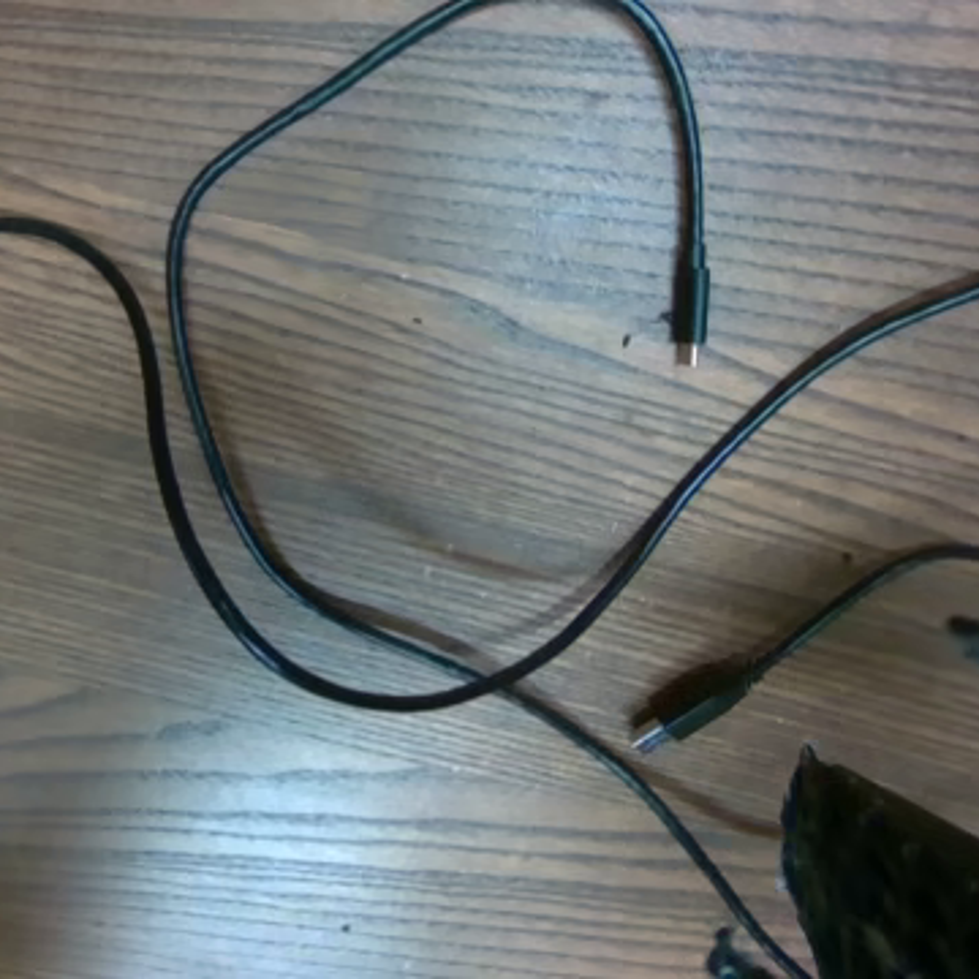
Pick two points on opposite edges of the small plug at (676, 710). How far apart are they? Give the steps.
Physical span: about 4.2 cm
Opposite edges: (634, 737), (743, 669)
Apparent span = sqrt((743 - 634)^2 + (737 - 669)^2) = 128 px
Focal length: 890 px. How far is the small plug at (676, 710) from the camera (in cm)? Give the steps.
Distance = focal length * physical span / apparent span = 890 * 4.2 / 128 = 29.2 cm
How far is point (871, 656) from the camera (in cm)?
29.5
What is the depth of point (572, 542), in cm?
28.9
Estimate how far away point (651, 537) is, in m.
0.285
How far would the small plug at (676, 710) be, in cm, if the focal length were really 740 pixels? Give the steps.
Distance = focal length * physical span / apparent span = 740 * 4.2 / 128 = 24.3 cm
